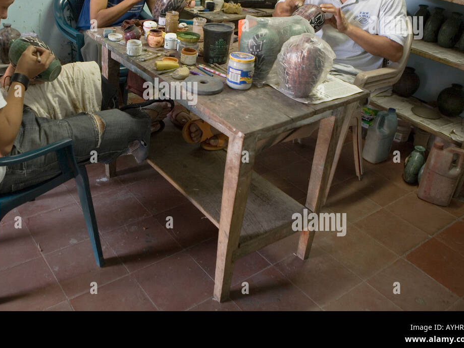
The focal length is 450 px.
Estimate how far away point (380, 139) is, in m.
3.090
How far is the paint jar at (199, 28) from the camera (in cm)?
261.7
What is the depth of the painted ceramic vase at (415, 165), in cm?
288.7
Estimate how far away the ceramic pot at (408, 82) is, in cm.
343.0
